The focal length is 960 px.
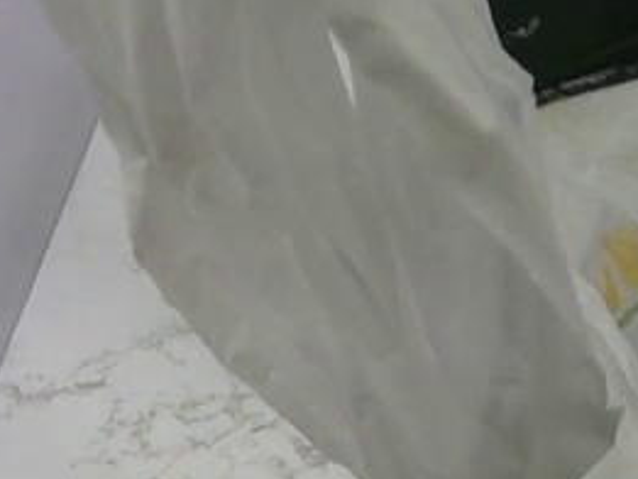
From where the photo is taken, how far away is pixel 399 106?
88 millimetres

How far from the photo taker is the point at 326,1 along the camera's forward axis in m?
0.087

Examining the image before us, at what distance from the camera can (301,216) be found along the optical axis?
93mm

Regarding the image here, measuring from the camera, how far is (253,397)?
0.568 meters

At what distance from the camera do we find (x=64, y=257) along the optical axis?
2.300ft

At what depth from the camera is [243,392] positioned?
57.4 cm

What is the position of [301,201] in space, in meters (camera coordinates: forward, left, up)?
(0.093, 0.001, 0.003)

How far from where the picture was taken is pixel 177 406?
59.7 centimetres

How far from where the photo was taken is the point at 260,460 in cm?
54.8

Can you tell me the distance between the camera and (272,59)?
89 millimetres
